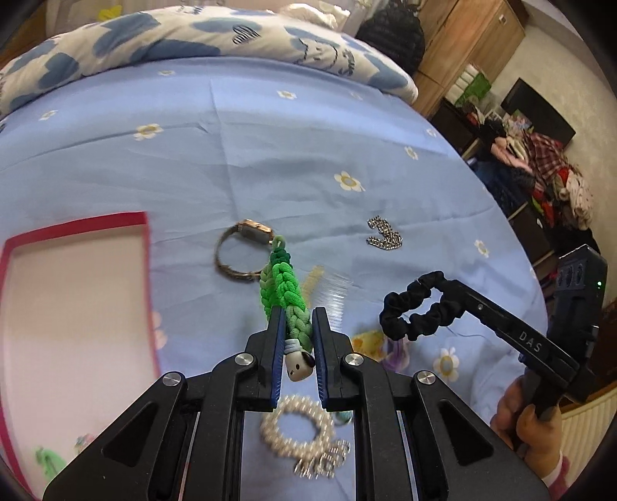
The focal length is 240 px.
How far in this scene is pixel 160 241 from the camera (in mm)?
209

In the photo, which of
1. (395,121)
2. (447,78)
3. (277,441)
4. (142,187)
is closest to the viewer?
(277,441)

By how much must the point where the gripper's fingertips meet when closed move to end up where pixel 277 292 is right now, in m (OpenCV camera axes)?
(-0.011, -0.013, 0.003)

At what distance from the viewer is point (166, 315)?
175mm

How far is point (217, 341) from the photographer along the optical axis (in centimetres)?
17.9

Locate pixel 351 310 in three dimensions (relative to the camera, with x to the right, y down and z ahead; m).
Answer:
(0.055, 0.058, 0.234)

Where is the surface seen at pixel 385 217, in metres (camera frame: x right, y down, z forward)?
(0.133, -0.054, 0.339)

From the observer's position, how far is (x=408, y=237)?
0.33 metres

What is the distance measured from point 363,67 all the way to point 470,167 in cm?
133.4

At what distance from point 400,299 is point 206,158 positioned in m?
0.28

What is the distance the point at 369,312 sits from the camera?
0.784 ft

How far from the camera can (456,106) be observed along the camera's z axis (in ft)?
4.48

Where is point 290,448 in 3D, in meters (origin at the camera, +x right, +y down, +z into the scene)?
(-0.006, 0.148, 0.136)

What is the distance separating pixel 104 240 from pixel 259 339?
8.21 inches

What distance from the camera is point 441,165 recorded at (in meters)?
0.56

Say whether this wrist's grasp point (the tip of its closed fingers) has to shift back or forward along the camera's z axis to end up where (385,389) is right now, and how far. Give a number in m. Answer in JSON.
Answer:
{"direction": "back", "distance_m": 0.068}

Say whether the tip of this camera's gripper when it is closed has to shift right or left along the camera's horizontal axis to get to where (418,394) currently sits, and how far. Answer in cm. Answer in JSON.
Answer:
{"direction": "right", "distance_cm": 3.8}

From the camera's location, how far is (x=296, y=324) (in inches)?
4.53

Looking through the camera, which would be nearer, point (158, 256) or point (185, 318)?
point (185, 318)

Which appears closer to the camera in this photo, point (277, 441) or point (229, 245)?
point (277, 441)

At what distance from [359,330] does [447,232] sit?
0.950 feet

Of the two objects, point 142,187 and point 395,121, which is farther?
point 395,121

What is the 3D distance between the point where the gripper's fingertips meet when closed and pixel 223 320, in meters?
0.09

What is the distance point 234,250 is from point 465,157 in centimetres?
198.8

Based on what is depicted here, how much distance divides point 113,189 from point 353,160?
0.38 meters

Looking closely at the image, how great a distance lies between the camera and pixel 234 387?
2.55 inches

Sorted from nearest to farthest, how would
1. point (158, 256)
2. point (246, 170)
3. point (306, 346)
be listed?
1. point (306, 346)
2. point (158, 256)
3. point (246, 170)
